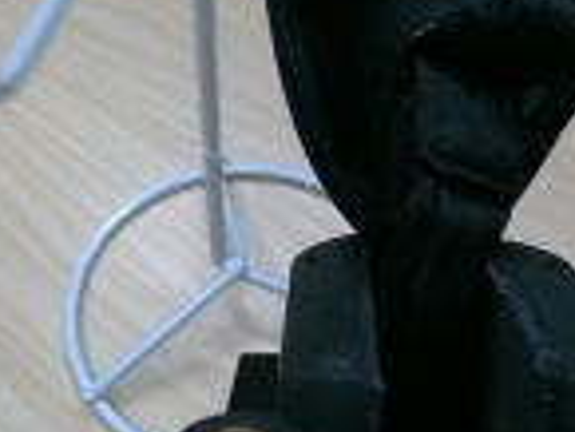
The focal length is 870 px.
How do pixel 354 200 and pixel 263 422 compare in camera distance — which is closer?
pixel 263 422

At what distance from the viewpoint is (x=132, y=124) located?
1.290ft

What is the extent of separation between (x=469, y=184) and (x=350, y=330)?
0.020 m

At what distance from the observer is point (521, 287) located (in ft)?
0.285

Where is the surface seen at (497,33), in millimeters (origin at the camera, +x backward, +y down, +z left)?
(-87, -18, -21)

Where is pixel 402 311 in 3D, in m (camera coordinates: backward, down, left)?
(-0.092, 0.010, -0.013)

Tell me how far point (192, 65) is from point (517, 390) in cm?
35.4

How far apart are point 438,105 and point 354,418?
0.034m

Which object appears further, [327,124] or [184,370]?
[184,370]

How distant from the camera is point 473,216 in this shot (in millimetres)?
89

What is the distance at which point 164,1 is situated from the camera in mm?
441

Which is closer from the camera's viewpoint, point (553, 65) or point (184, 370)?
point (553, 65)

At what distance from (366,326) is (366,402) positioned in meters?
0.011

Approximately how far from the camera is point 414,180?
90 mm

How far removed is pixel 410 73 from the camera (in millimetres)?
91

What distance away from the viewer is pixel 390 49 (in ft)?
0.310

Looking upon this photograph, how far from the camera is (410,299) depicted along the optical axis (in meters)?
0.091

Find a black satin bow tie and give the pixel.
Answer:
(501, 41)
